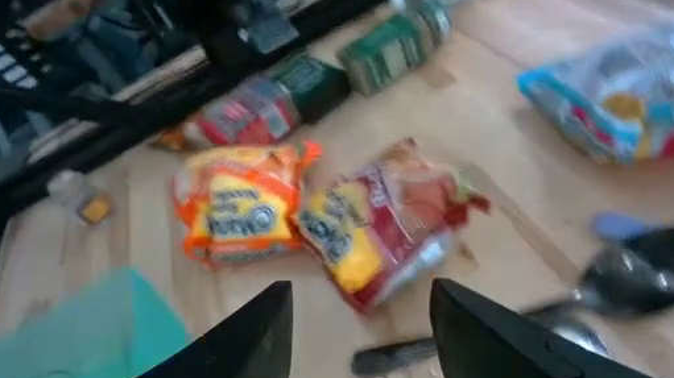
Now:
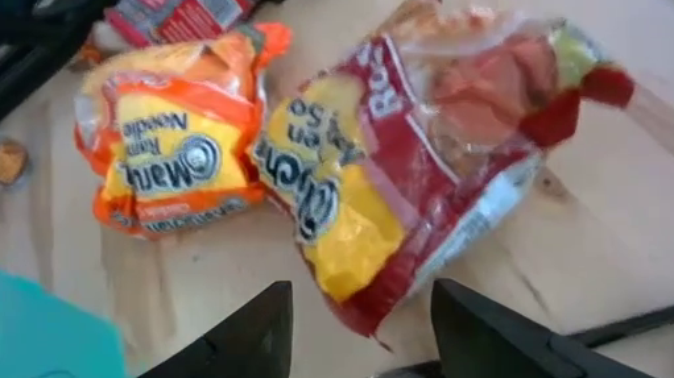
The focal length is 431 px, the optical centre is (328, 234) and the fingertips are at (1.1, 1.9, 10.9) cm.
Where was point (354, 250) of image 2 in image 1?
[357, 269]
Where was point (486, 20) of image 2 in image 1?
[429, 167]
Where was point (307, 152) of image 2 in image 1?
[334, 220]
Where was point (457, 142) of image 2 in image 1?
[413, 222]
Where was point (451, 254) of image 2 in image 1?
[406, 277]
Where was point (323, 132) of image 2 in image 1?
[344, 210]
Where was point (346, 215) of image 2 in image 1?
[354, 251]
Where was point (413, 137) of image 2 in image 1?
[391, 217]
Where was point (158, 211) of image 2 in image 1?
[227, 248]
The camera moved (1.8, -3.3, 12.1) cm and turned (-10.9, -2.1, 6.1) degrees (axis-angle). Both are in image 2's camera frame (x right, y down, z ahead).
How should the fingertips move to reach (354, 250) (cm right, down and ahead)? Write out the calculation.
Same point in image 1: (357, 269)
Lens distortion: small
Without the rotation = (357, 269) rotated by (10.9, 2.1, -6.1) degrees = (372, 183)
Disparity in y = 183 - 250 = -67 px
Pixels from centre = 183 - 234 = -51 px
Depth = (focal length · move down - pixels from centre · move ahead) / disparity = (431 · (-3.3) - (-51) · 12.1) / (-67) = (-1422.3 - (-617.1)) / (-67) = -805.2 / (-67) = 12.0 cm
Right of the camera = (x - centre x) · depth / focal length = (354 - 328) · 12.0 / 431 = 0.7 cm
Down from the camera = (y - centre y) · depth / focal length = (250 - 234) · 12.0 / 431 = 0.4 cm
Offset = (right, down, depth) - fingertips = (0.7, 0.4, 12.0) - (1.1, 1.9, 10.9) = (-0.4, -1.5, 1.1) cm
Between the fingers? no
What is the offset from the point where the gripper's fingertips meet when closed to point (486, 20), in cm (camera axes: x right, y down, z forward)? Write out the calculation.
Same point in image 1: (429, 167)
Lens distortion: small
Without the rotation = (429, 167) rotated by (10.9, 2.1, -6.1) degrees = (439, 66)
Disparity in x = 439 - 486 = -47 px
Pixels from centre = 439 - 328 = 111 px
Depth = (focal length · move right - pixels from centre · move ahead) / disparity = (431 · 1.8 - 111 · 12.1) / (-47) = (775.8 - 1343.1) / (-47) = -567.3 / (-47) = 12.1 cm
Right of the camera = (x - centre x) · depth / focal length = (486 - 328) · 12.1 / 431 = 4.4 cm
Down from the camera = (y - centre y) · depth / focal length = (20 - 234) · 12.1 / 431 = -6.0 cm
Offset = (right, down, depth) - fingertips = (4.4, -6.0, 12.1) - (1.1, 1.9, 10.9) = (3.3, -7.9, 1.2) cm
Between the fingers? no
